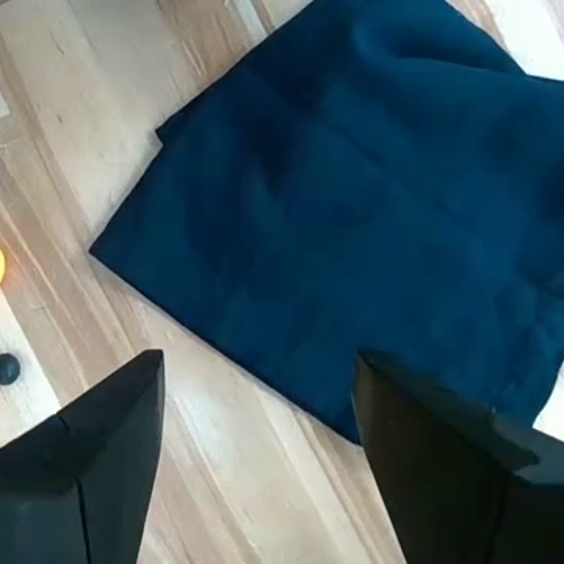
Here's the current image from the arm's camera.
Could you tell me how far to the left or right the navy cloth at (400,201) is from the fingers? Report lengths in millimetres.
Right by 77 mm
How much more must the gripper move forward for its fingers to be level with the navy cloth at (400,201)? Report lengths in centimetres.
14.8 cm
